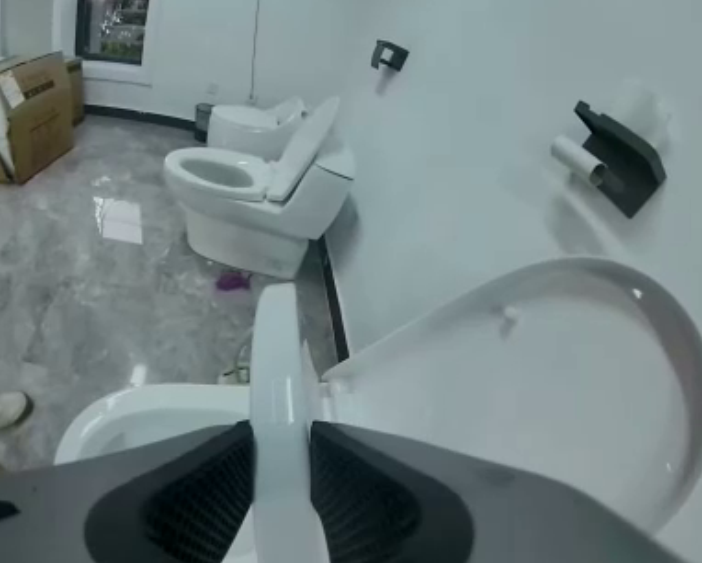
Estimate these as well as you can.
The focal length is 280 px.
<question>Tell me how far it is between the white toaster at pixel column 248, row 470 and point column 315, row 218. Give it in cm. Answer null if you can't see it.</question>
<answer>null</answer>
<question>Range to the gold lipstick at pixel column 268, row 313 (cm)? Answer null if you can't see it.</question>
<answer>null</answer>
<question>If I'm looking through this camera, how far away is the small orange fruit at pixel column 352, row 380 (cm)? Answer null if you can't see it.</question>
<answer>null</answer>
